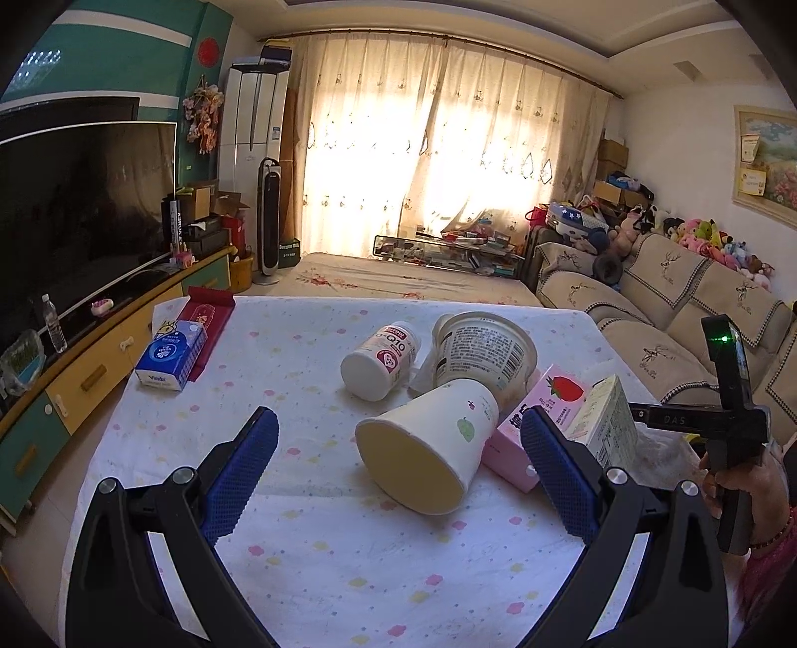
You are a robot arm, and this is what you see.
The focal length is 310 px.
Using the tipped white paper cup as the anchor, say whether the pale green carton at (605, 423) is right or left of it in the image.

Right.

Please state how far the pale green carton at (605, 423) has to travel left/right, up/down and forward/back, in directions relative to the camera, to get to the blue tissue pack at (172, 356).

35.9cm to the left, then 4.2cm up, then 5.6cm forward.

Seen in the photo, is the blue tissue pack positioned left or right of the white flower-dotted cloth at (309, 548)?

Left.

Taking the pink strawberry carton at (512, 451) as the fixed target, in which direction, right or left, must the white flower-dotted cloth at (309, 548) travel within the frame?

Right.

